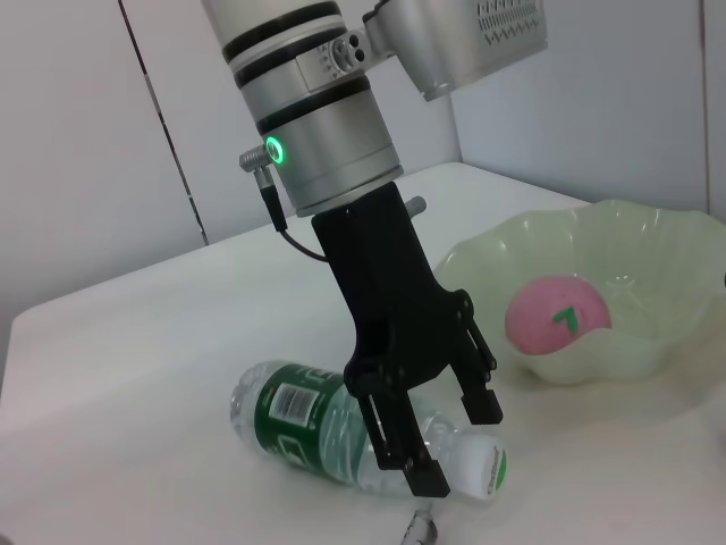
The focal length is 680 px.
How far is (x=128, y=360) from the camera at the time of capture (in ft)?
2.068

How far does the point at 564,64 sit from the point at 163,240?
0.519 m

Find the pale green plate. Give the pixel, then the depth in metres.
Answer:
(617, 227), 0.549 metres

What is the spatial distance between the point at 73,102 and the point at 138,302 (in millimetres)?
242

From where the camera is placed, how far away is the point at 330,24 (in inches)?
11.45

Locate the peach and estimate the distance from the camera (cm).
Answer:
[557,319], 44.0 cm

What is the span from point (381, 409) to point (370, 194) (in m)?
0.098

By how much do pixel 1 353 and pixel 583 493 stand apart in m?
0.705

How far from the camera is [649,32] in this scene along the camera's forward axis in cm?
59.3

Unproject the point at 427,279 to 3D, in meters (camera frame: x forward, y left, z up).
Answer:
(0.322, -0.026, -0.003)

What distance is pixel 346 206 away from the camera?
300mm

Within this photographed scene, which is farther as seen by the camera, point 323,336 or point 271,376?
point 323,336

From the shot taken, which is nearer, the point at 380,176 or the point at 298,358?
the point at 380,176

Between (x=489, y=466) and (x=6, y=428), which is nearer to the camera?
(x=489, y=466)

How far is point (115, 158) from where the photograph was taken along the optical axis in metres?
0.821

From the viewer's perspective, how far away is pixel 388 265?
0.309 meters

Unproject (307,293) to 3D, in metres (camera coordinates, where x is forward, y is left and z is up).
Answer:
(0.678, 0.062, -0.019)

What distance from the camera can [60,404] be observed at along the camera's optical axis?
58.4cm

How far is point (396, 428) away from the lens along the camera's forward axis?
1.028 ft
